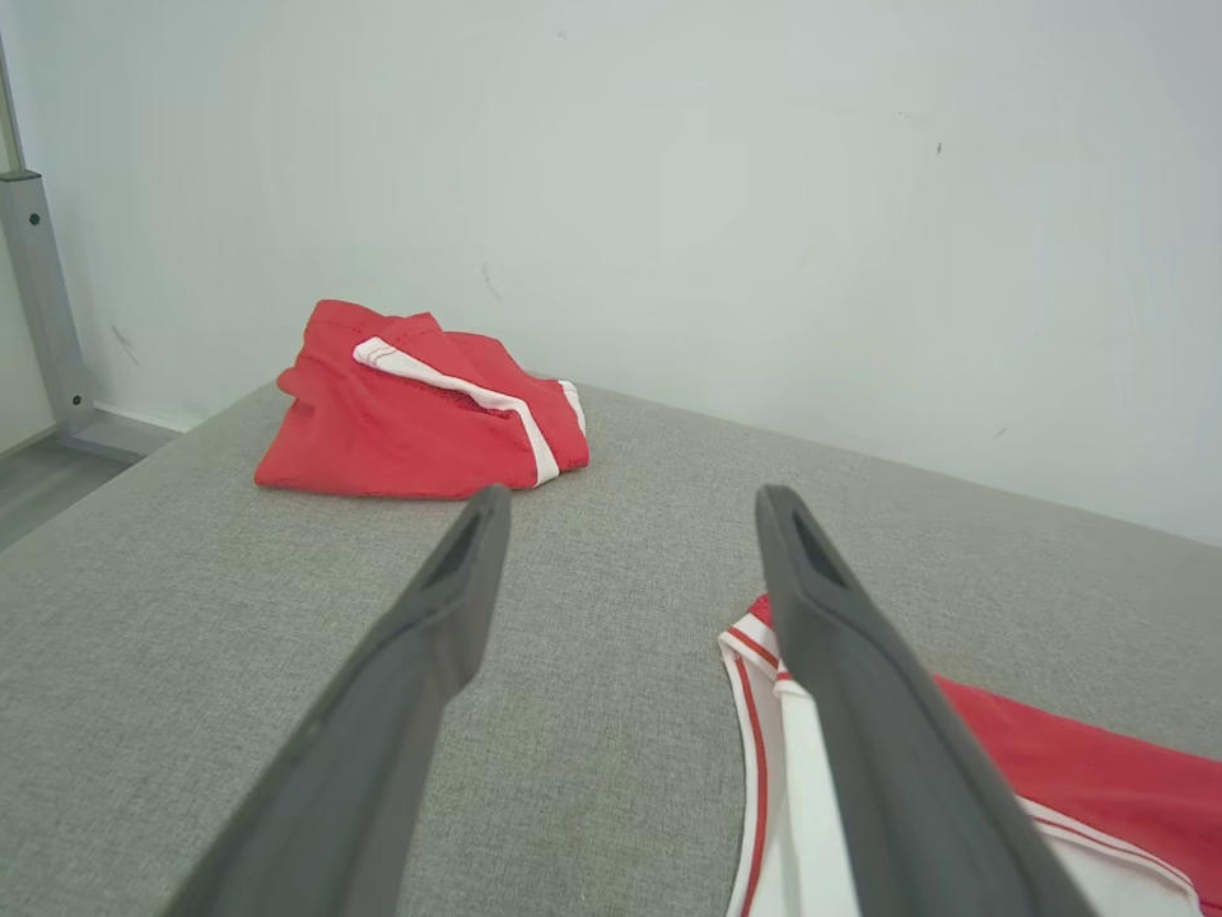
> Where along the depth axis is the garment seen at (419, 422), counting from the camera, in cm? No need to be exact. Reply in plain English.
In this image, the depth of the garment seen at (419, 422) is roughly 34 centimeters.
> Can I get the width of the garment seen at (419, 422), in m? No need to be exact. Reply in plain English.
The real-world width of the garment seen at (419, 422) is close to 0.17 meters.
